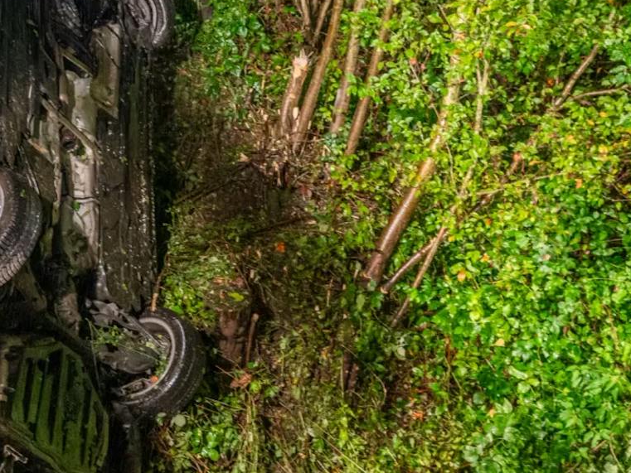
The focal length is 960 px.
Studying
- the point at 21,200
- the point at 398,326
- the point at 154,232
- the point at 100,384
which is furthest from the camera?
the point at 398,326

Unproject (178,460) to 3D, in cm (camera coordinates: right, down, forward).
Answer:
(-106, 173, 754)

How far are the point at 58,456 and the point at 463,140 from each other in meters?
4.26

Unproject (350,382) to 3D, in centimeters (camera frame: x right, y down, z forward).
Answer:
(30, 131, 896)

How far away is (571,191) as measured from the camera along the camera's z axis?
8.04 meters

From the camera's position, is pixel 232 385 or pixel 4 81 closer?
pixel 4 81

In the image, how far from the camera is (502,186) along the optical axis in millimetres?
8076

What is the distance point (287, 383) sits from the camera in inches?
337

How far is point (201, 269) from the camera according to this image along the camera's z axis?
8.40 meters

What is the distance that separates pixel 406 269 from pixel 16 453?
203 inches

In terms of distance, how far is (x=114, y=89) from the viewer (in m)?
7.42

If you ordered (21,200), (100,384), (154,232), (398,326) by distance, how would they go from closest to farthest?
(21,200)
(100,384)
(154,232)
(398,326)

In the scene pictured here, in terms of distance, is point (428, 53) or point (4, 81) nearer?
point (4, 81)

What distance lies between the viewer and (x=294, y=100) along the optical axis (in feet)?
33.1

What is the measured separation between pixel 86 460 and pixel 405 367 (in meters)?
4.28

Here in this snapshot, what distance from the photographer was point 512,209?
26.3ft

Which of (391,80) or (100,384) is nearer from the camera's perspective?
(100,384)

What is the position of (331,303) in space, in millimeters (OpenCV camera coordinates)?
(134, 613, 9056)

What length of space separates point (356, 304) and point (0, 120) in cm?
430

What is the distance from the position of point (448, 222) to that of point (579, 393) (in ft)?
5.82

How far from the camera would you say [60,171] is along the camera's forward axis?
636 cm

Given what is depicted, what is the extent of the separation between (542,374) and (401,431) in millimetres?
1369

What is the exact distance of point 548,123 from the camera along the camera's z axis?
7.90 m
